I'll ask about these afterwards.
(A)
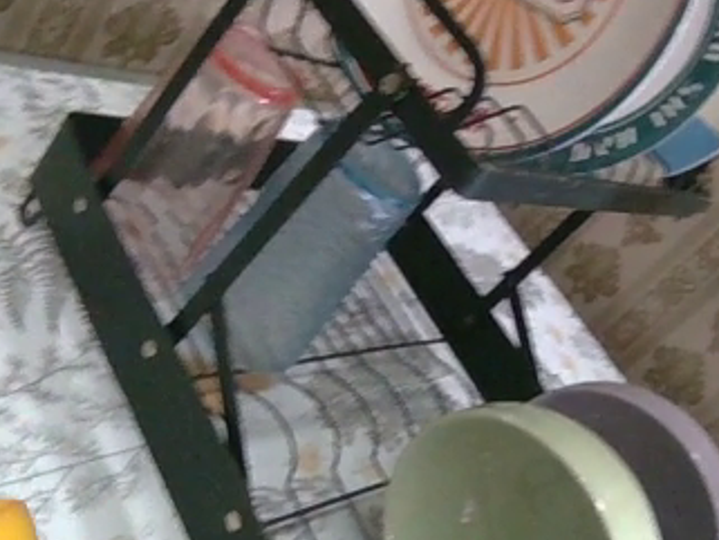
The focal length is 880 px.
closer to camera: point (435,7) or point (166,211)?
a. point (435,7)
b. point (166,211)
a
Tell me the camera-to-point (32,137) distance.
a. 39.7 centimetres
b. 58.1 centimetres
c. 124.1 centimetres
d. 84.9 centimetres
b
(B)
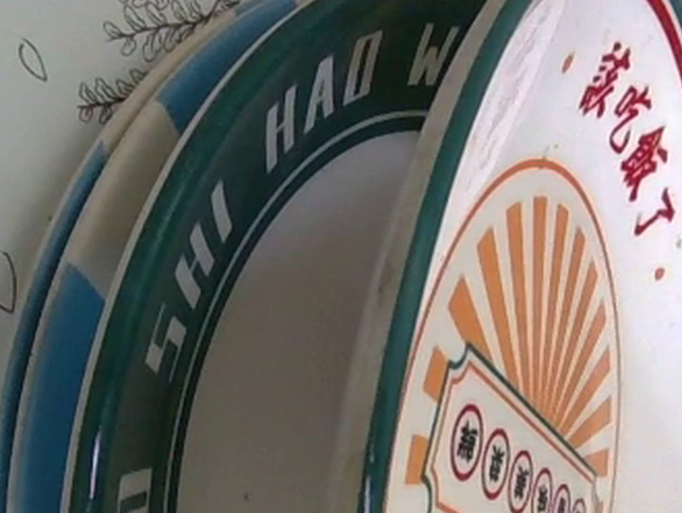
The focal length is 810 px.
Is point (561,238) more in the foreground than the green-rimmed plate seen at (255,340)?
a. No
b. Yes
a
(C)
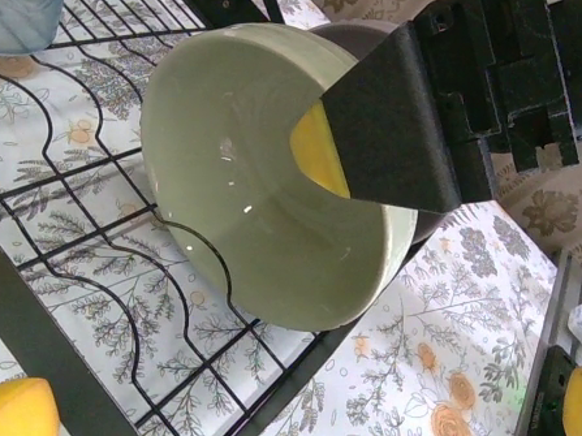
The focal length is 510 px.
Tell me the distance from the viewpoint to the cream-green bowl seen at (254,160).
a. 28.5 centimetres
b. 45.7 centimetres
a
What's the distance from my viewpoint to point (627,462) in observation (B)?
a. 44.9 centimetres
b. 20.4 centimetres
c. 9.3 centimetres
b
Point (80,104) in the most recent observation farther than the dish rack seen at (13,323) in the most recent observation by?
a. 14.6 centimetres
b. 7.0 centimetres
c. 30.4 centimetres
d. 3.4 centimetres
a
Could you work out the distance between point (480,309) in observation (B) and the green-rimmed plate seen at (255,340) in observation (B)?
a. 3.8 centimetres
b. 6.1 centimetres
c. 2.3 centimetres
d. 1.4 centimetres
a
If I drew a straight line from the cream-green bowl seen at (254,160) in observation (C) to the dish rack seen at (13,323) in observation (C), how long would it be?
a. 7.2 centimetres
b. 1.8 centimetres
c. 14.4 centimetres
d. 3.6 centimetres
c
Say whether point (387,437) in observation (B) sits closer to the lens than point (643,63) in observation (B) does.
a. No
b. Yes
b
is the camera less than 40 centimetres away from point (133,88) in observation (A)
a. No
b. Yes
a
